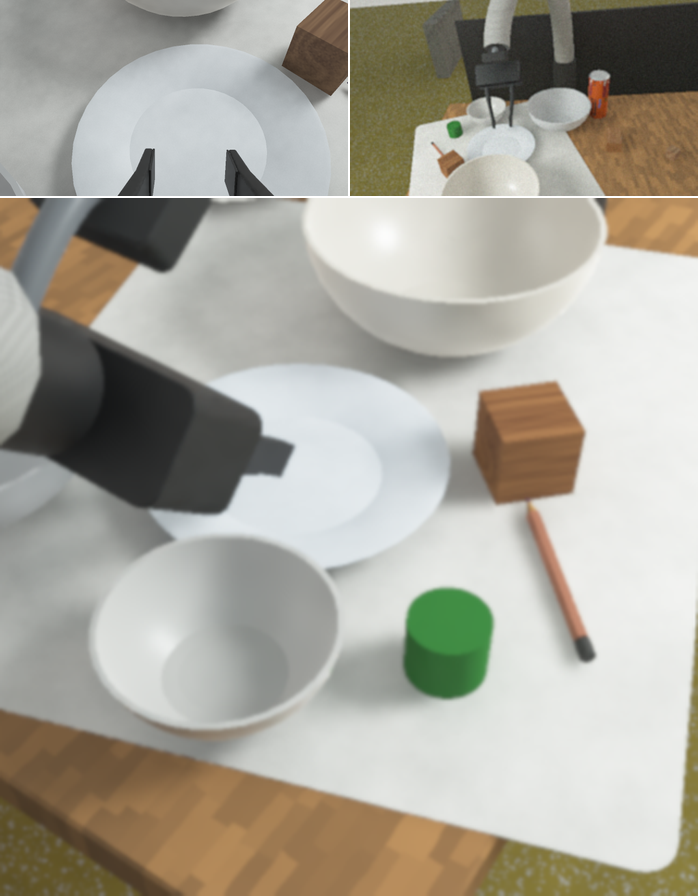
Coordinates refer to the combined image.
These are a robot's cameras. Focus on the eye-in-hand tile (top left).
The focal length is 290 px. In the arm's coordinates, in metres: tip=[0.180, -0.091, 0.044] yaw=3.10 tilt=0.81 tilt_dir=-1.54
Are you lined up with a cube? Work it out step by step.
Cube: at (321, 47)
Going straight down, the gripper lands at: (191, 187)
Error right in the image ≈ 0.096 m
Error up in the image ≈ 0.091 m
Image right, in the arm's axes = (cos(yaw), sin(yaw)) = (cos(3.10), sin(3.10)) = (-0.999, 0.042)
Image up, in the arm's axes = (-sin(yaw), cos(yaw)) = (-0.042, -0.999)
Move = error right × image right + error up × image up = 0.096 × (-0.999, 0.042) + 0.091 × (-0.042, -0.999) = (-0.100, -0.087) m
New position = tip + move = (0.180, -0.091) + (-0.100, -0.087) = (0.080, -0.178) m
Distance to move = √((-0.100)² + (-0.087)²) = 0.133 m
Lined up (within 0.02 m)? 0.133 ≥ 0.02, so no
